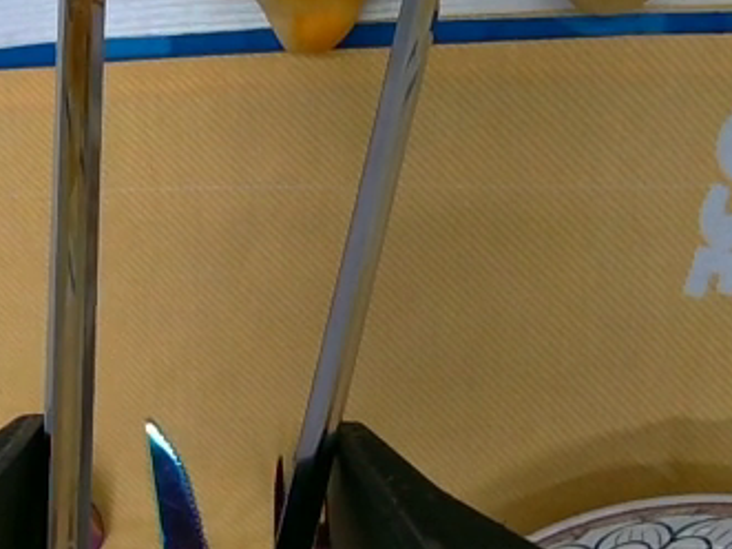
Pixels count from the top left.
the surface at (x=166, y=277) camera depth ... 30.0 cm
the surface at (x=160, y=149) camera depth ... 29.1 cm
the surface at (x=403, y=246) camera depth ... 29.7 cm
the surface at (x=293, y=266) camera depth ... 29.9 cm
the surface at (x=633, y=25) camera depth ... 28.3 cm
